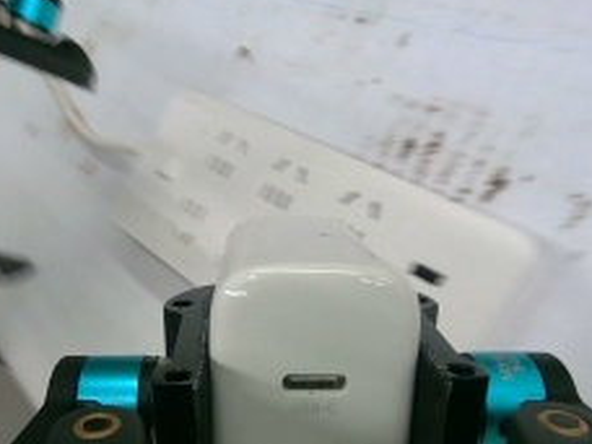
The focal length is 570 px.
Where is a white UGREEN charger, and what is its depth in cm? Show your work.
Pixel: (315, 310)
Opposite edges: (214, 395), (411, 395)
Apparent size = 411 - 214 = 197 px
Physical size ~ 2.9 cm
Distance from the camera = focal length * physical size / apparent size = 570 * 2.9 / 197 = 8.4 cm
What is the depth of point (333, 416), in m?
0.08
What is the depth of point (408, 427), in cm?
8.7
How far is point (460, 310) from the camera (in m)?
0.20
